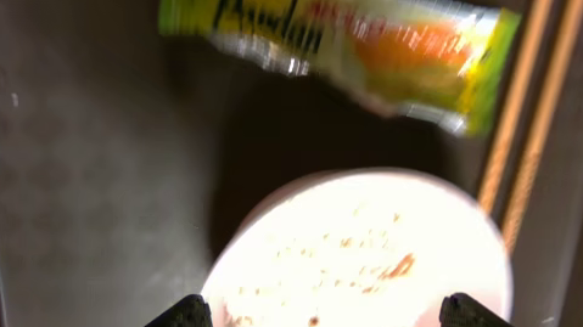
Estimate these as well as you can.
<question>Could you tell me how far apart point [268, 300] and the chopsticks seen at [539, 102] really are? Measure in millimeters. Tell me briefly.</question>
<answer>Around 159 mm, point to point.</answer>
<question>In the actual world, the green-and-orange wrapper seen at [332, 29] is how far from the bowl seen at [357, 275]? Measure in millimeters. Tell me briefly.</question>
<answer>approx 104 mm</answer>
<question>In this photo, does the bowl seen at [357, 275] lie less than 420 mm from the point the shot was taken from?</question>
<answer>Yes</answer>
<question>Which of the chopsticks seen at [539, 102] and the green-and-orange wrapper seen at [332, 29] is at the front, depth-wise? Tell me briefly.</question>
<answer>Looks like the green-and-orange wrapper.</answer>
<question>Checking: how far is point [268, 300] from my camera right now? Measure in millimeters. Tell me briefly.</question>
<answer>Close to 168 mm.</answer>
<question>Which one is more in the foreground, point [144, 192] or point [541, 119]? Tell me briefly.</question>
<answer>Looks like point [144, 192].</answer>
